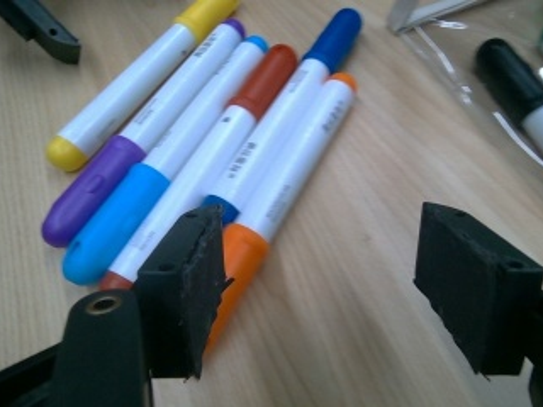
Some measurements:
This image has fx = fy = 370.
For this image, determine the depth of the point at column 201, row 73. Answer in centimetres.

I'd estimate 16.8 cm.

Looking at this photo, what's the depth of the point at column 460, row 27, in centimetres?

19.3 cm from the camera.

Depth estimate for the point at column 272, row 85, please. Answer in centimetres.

Approximately 16.2 cm.

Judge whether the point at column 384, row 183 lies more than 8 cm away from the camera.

Yes.

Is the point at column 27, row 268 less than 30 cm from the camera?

Yes.

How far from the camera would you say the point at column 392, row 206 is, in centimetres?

It's 14.4 cm away.

